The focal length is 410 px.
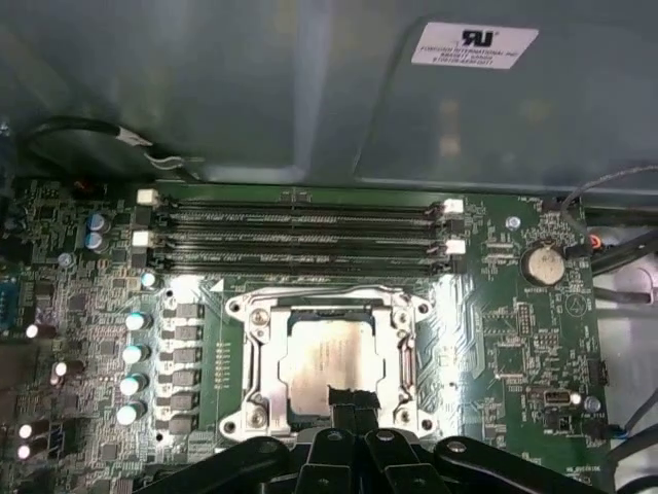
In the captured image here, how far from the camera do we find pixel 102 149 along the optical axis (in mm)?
174

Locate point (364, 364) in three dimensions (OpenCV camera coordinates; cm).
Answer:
(1.8, 5.3, 19.5)

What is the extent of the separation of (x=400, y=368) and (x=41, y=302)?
0.578ft

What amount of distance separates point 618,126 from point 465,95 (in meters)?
0.067

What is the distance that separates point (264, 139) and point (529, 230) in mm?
151

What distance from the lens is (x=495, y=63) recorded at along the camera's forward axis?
11.8 centimetres

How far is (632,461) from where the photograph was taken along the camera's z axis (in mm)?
218

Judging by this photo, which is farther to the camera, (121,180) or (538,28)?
(121,180)

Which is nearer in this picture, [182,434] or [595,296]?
[182,434]

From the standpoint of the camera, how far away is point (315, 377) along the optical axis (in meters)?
0.192

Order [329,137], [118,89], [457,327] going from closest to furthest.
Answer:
1. [118,89]
2. [329,137]
3. [457,327]

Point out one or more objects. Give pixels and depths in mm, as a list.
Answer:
- green motherboard (505, 341): 210 mm
- cpu (319, 359): 193 mm

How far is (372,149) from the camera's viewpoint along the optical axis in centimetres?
17.7

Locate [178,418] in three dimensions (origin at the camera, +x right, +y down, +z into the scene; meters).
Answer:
(-0.068, 0.075, 0.185)

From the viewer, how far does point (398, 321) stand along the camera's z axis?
0.201 meters

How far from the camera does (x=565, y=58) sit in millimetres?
116

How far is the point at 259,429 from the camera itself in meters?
0.188

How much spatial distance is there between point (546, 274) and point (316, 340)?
0.126 meters
